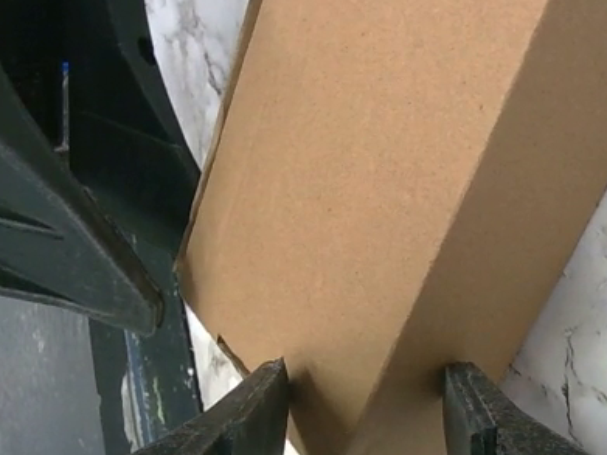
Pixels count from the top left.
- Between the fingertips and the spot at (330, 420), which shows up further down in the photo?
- the spot at (330, 420)
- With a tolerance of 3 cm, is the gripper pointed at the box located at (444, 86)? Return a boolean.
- false
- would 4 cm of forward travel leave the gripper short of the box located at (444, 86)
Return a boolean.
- false
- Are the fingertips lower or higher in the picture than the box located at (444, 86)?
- lower
